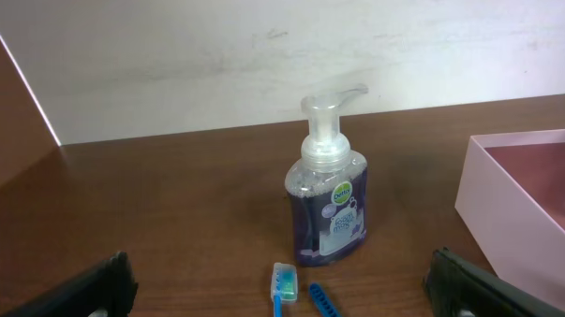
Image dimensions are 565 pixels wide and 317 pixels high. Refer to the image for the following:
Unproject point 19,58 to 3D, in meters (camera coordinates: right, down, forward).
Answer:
(-0.516, -0.196, 0.590)

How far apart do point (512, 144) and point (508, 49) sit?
0.354 m

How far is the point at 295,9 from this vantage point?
52.8 cm

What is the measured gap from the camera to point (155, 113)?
638 millimetres

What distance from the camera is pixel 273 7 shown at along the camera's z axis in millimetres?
528

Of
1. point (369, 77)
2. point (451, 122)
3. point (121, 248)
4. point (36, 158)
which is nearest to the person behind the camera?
point (121, 248)

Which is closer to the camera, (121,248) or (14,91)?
(121,248)

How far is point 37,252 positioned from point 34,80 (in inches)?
16.36

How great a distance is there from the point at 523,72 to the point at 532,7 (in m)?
0.113

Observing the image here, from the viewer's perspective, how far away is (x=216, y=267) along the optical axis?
317mm

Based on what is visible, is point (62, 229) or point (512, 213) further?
point (62, 229)

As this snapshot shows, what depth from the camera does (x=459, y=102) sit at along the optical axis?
0.598m

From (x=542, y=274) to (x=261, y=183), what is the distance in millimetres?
320

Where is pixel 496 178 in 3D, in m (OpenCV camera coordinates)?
(0.184, 0.017, 0.260)

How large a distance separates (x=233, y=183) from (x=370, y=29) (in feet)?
1.188

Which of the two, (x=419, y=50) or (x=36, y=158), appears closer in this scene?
(x=419, y=50)

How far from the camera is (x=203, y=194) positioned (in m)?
0.441

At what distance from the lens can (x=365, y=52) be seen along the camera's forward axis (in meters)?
0.559

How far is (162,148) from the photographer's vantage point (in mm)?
597

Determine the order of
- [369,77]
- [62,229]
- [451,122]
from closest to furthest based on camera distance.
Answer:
[62,229]
[451,122]
[369,77]

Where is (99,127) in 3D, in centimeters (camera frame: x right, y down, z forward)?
(-39.9, -6.7, 66.0)

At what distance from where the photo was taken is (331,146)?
0.250 meters

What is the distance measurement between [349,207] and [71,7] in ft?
1.974
